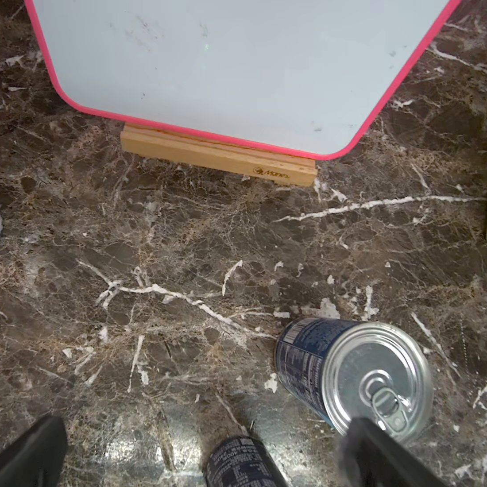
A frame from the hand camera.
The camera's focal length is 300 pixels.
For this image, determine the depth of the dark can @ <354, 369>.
22.1cm
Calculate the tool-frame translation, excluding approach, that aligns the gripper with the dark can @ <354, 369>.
11.1cm to the right; 7.7cm down
